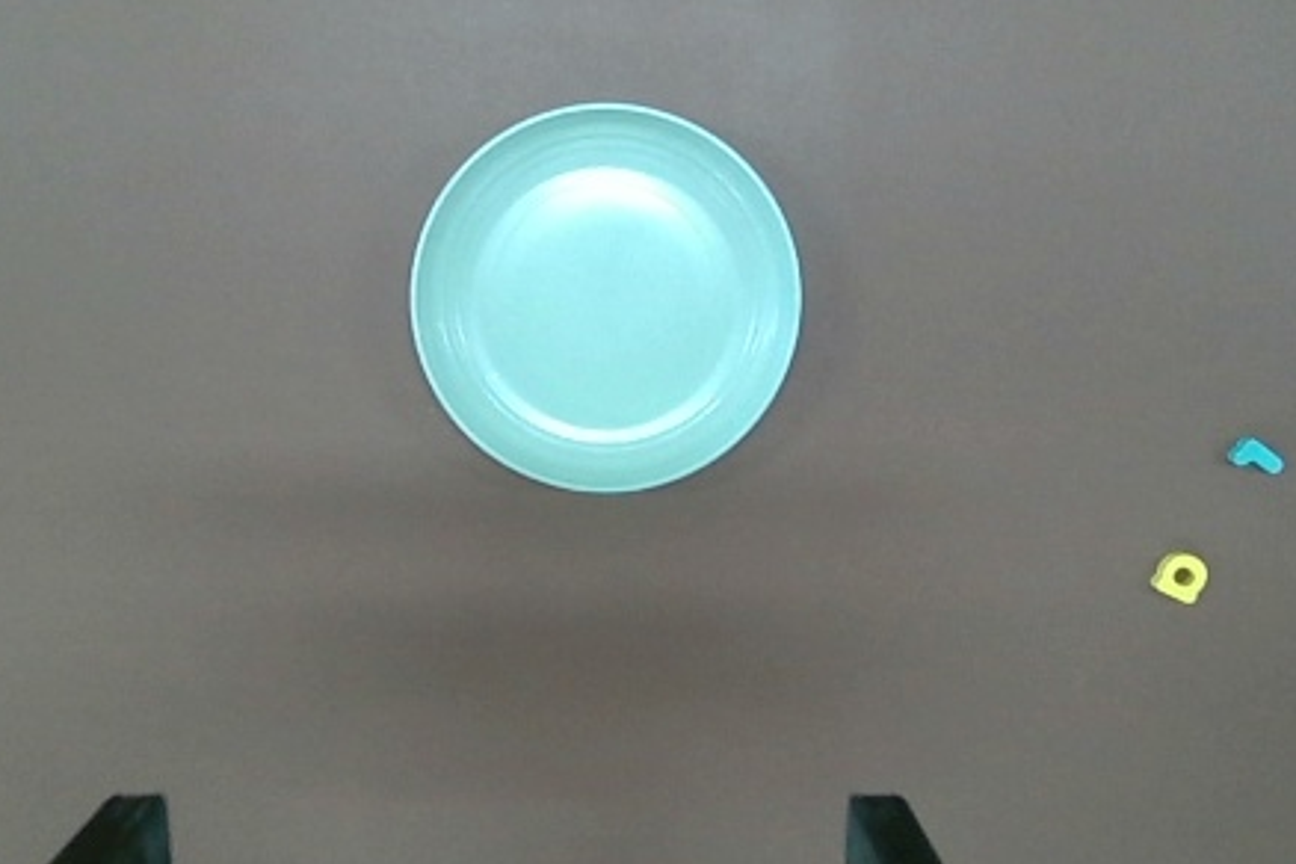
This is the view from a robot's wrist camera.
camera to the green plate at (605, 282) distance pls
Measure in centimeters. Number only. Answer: 59.8
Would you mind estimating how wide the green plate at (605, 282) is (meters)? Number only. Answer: 0.196
